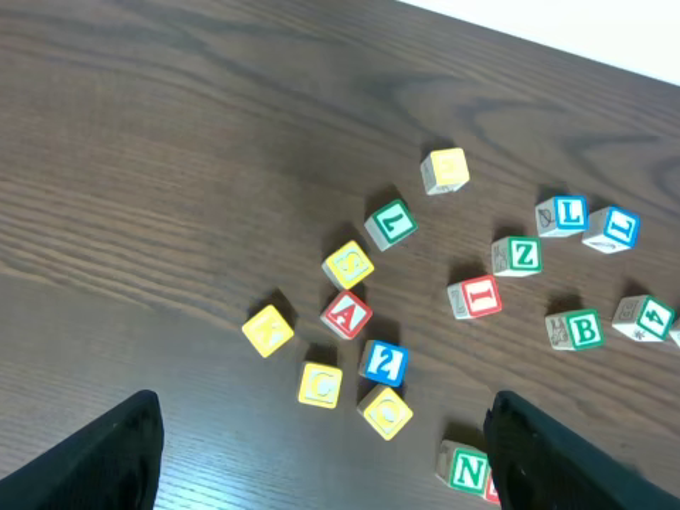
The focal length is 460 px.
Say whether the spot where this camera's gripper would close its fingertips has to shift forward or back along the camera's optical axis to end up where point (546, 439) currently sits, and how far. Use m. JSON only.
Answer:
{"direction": "back", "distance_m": 0.022}

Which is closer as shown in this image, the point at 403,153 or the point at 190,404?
the point at 190,404

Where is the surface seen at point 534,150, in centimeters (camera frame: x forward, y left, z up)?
(45.4, -18.9, 10.1)

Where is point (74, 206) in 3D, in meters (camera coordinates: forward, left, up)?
(0.380, 0.226, 0.041)

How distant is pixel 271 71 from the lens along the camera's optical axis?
1.406 feet

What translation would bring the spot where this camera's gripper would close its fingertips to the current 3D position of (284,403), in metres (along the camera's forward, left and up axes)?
(0.282, 0.041, -0.088)

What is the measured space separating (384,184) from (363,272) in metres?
0.095

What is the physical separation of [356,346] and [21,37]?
0.407 metres

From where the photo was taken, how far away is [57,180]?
38.1 centimetres

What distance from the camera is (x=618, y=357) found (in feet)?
1.405

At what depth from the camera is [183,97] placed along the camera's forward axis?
412 mm

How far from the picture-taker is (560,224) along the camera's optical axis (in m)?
0.410

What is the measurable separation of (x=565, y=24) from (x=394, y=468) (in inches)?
17.38

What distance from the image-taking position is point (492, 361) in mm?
410

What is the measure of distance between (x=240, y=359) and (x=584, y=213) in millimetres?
325

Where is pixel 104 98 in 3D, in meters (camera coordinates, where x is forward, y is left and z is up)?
(0.401, 0.211, 0.140)

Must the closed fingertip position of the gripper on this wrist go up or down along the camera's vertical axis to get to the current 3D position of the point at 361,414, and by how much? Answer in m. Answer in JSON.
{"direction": "down", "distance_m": 0.093}

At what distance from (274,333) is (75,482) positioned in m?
0.292

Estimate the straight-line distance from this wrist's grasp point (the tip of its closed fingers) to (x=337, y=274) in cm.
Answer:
27.8

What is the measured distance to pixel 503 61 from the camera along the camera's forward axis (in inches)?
18.38

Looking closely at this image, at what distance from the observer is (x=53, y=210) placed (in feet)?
1.236

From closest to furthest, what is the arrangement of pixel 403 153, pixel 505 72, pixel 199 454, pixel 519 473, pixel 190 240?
1. pixel 519 473
2. pixel 199 454
3. pixel 190 240
4. pixel 403 153
5. pixel 505 72

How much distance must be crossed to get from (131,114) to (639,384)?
20.49 inches

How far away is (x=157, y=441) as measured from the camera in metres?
0.095

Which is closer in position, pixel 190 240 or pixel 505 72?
pixel 190 240

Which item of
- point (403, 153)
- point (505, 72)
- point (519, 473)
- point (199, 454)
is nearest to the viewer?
point (519, 473)
